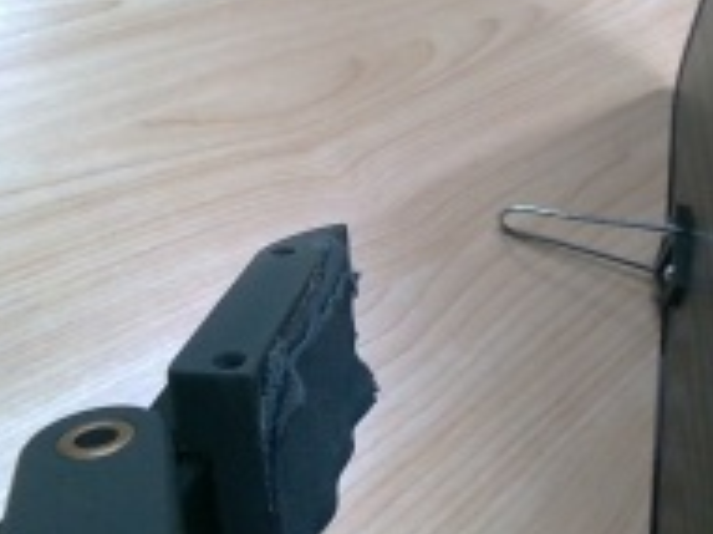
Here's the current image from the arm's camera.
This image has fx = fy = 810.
Question: From this vantage point, how far off is the spot at pixel (595, 65), in inches? Digits only.
Answer: 15.8

Question: Measured from the camera, is the spot at pixel (453, 255) farther than the spot at pixel (360, 449)? (yes/no)
Answer: yes

Question: Determine the distance from the spot at pixel (225, 65) to the spot at pixel (673, 528). Measure in inches. Digits only.
Answer: 9.1

